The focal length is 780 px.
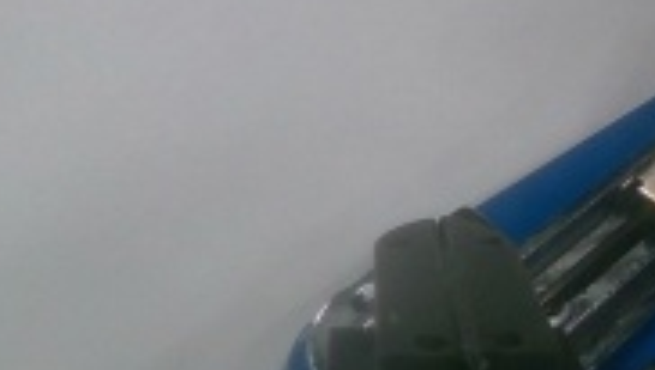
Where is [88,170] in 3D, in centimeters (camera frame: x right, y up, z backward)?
(-5.2, 0.3, -17.4)

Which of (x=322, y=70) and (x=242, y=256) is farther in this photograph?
(x=322, y=70)

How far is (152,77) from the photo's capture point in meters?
0.196

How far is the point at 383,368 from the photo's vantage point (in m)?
0.079

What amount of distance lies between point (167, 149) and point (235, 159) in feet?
0.052

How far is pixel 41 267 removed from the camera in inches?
6.14

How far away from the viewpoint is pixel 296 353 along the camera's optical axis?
0.419ft

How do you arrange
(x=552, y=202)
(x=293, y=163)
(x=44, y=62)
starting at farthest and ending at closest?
(x=44, y=62), (x=293, y=163), (x=552, y=202)

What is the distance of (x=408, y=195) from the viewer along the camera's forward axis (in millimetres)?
171

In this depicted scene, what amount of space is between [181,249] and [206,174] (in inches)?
0.84

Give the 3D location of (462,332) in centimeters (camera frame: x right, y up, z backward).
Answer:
(1.4, -1.6, -8.2)

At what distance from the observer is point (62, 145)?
18.0 cm

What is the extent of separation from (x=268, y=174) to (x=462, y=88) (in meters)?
0.056

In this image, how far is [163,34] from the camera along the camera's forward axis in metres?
0.208

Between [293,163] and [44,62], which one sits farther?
[44,62]

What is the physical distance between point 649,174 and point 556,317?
0.045 meters

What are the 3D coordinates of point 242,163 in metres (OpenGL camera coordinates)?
(-0.019, 0.005, -0.176)

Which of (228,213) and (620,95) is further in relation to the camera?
(620,95)

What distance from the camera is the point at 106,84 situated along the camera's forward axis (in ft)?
0.636

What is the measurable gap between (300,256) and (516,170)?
2.14 inches

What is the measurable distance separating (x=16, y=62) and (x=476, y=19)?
120mm

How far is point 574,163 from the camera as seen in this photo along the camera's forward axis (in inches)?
6.37

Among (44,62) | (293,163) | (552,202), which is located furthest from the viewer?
(44,62)
